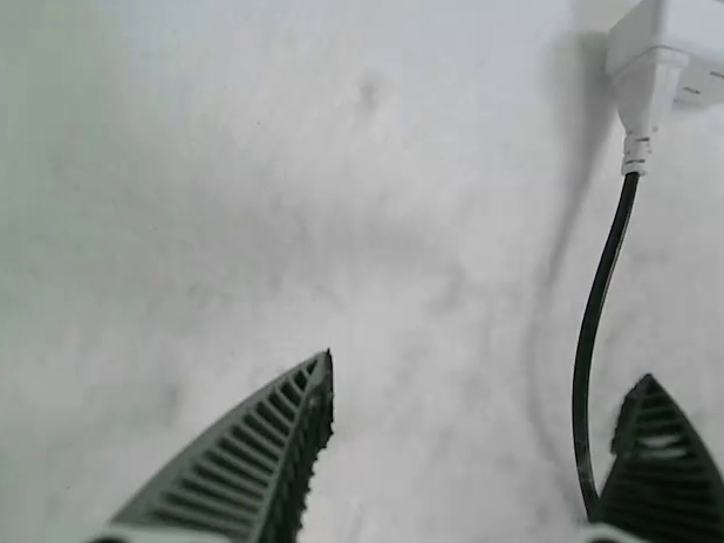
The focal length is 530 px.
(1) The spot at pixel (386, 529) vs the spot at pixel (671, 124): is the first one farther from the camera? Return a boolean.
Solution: false
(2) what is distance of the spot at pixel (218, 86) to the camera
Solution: approx. 17.7 cm
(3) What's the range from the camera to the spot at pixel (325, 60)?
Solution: approx. 18.2 cm
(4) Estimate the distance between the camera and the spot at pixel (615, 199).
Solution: approx. 18.8 cm
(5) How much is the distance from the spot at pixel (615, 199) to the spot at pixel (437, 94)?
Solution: approx. 7.3 cm
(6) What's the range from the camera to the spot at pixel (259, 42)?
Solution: approx. 18.0 cm
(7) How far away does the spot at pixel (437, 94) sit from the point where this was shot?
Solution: approx. 18.5 cm
